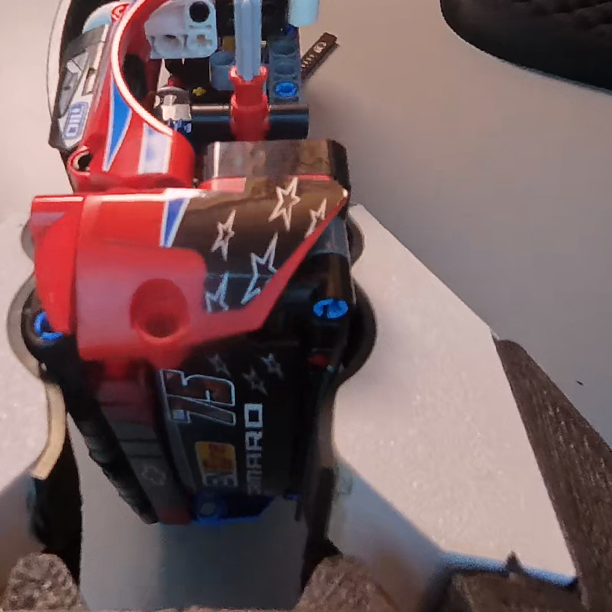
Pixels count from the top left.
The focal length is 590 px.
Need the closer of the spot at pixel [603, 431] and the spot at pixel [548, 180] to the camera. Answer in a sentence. Of the spot at pixel [603, 431] and the spot at pixel [548, 180], nearest the camera position is the spot at pixel [603, 431].
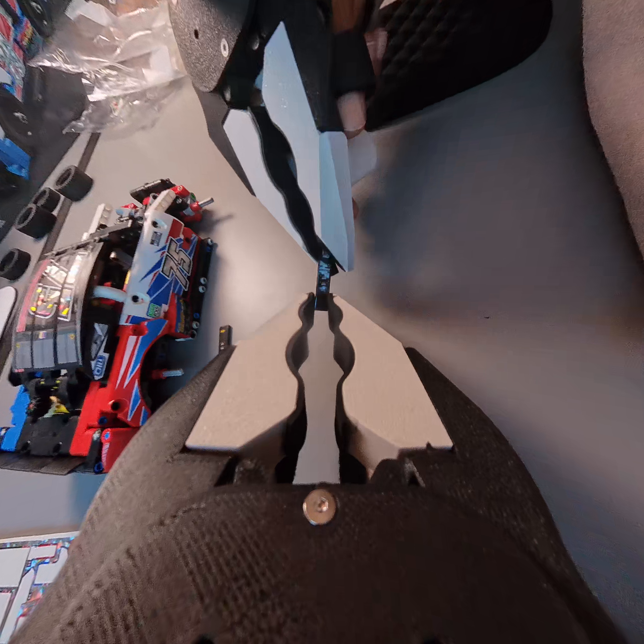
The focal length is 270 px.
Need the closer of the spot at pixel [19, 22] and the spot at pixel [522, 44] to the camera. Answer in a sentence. Of the spot at pixel [19, 22] and the spot at pixel [522, 44], nearest the camera position is the spot at pixel [522, 44].
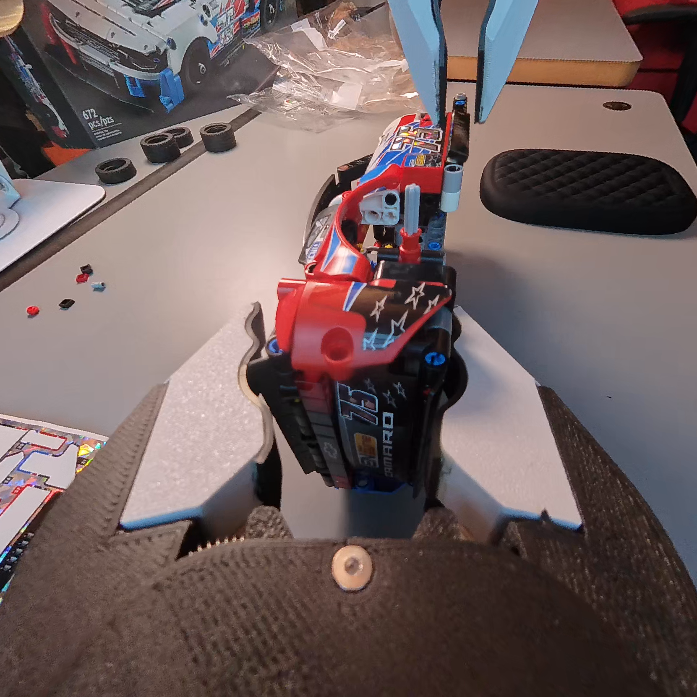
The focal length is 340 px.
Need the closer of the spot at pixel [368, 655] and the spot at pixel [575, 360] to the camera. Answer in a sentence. Of the spot at pixel [368, 655] and the spot at pixel [575, 360], nearest the camera position is the spot at pixel [368, 655].
